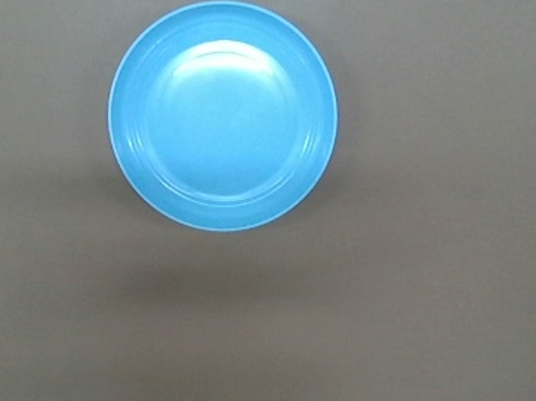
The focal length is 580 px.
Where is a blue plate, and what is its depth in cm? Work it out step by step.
Location: (222, 98)
Endpoints: (108, 116), (336, 116)
Size in the image = 336 - 108 = 228 px
True size ≈ 19.6 cm
Depth = focal length · true size / size in the image = 580 · 19.6 / 228 = 49.9 cm
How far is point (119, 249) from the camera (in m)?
0.539
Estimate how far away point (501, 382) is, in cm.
60.6
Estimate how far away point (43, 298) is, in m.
0.546
